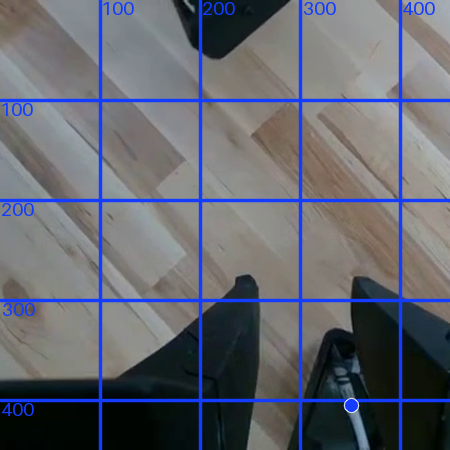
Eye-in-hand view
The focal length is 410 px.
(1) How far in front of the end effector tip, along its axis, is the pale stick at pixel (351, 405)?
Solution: 4.5 inches
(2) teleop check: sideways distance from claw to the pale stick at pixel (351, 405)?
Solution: right 1.6 inches
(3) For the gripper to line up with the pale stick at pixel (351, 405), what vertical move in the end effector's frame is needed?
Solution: down 6.0 inches
